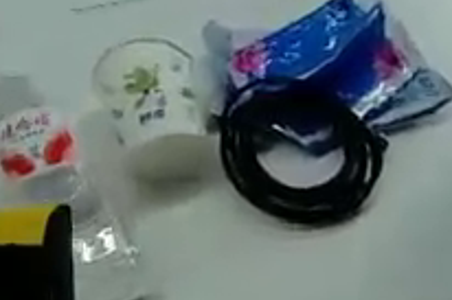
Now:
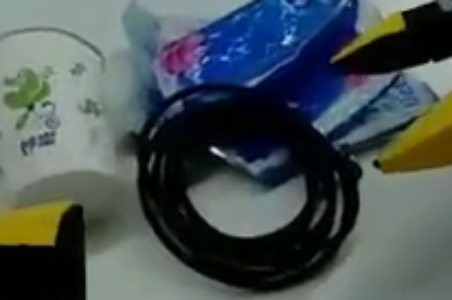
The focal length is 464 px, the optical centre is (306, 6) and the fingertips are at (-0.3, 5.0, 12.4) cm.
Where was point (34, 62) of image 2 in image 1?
[145, 62]
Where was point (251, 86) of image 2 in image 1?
[303, 79]
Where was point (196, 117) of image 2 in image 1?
[261, 103]
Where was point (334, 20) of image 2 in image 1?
[365, 30]
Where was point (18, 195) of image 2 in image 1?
[135, 155]
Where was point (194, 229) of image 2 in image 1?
[263, 182]
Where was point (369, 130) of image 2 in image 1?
[397, 113]
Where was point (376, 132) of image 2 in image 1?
[403, 115]
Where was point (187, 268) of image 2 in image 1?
[258, 210]
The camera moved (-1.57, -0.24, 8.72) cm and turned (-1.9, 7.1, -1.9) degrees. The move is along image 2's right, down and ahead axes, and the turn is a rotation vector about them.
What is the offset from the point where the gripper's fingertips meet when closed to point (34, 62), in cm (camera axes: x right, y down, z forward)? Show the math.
Match in image 1: (145, 62)
Lens distortion: too large to triangulate
Depth ≈ 18.5 cm
Right of the camera ≈ -12.5 cm
Down from the camera ≈ 2.6 cm
Offset = (right, down, depth) - fingertips = (-12.5, 2.6, 18.5) - (-0.3, 5.0, 12.4) = (-12.2, -2.4, 6.1) cm
Between the fingers? no
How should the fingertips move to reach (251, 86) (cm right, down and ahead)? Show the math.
Match in image 1: (303, 79)
Lens distortion: small
With the camera's turn undone = (303, 79) rotated by (1.9, -7.1, 1.9) degrees = (243, 63)
Shift in y = 63 - 86 = -23 px
Pixels from centre = 63 - 6 = 57 px
Depth = (focal length × move down - pixels from centre × move ahead) / shift = (464 × (-0.24) - 57 × 8.72) / (-23) = (-111.36 - 497.04) / (-23) = -608.4 / (-23) = 26.5 cm
Right of the camera = (x - centre x) × depth / focal length = (251 - 306) × 26.5 / 464 = -3.1 cm
Down from the camera = (y - centre y) × depth / focal length = (86 - 6) × 26.5 / 464 = 4.6 cm
Offset = (right, down, depth) - fingertips = (-3.1, 4.6, 26.5) - (-0.3, 5.0, 12.4) = (-2.8, -0.4, 14.1) cm
Between the fingers? no
